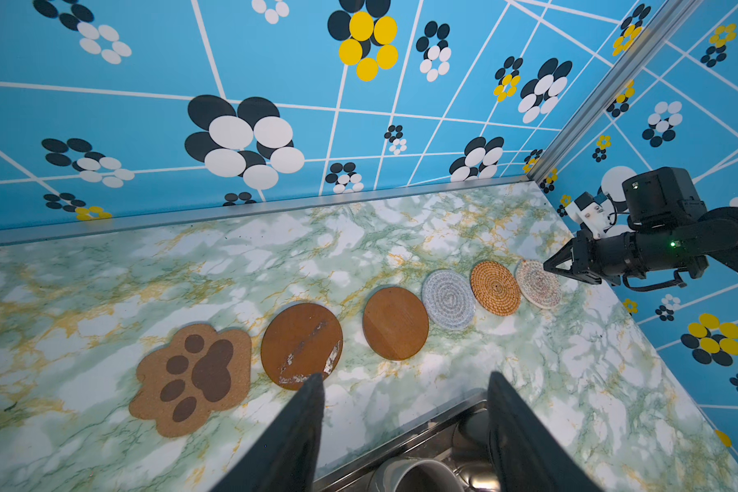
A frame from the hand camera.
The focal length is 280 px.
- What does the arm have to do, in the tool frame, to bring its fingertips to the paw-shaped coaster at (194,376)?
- left: 25.7 centimetres / down: 21.8 centimetres / forward: 16.9 centimetres
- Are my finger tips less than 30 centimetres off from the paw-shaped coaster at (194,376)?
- no
